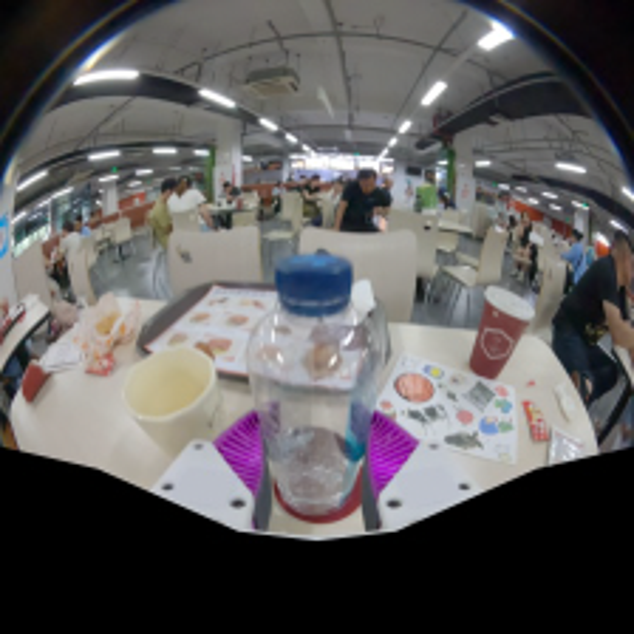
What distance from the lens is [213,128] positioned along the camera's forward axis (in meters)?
4.69

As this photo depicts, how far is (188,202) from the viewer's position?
1.89m

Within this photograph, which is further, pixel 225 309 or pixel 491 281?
pixel 491 281

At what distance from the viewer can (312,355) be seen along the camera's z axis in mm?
82

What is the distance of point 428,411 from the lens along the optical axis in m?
0.27

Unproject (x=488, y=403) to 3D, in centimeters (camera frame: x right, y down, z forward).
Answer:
(23.9, 12.4, 27.0)

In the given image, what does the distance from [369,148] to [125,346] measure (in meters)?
7.83

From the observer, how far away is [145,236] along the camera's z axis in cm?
506.1

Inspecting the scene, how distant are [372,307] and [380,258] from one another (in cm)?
26.6

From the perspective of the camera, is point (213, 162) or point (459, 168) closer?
point (459, 168)

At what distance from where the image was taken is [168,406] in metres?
0.21

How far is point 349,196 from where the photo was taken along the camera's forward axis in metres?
2.29

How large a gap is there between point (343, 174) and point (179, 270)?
716.3 centimetres

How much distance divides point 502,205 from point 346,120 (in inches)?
196.56

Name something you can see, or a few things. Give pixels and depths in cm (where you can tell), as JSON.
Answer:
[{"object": "red paper cup", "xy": [502, 329], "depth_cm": 26.8}, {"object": "printed tray liner", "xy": [454, 411], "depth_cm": 26.6}, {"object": "white table", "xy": [454, 346], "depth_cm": 38.8}, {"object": "pale yellow cup", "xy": [171, 392], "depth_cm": 21.4}, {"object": "clear plastic water bottle", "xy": [312, 392]}]

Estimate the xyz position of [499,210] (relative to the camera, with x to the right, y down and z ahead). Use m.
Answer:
(4.612, -2.670, 4.556)

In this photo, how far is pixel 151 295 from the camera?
242.2 cm

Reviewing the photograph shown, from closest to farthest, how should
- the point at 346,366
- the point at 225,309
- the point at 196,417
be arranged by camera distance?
the point at 346,366, the point at 196,417, the point at 225,309
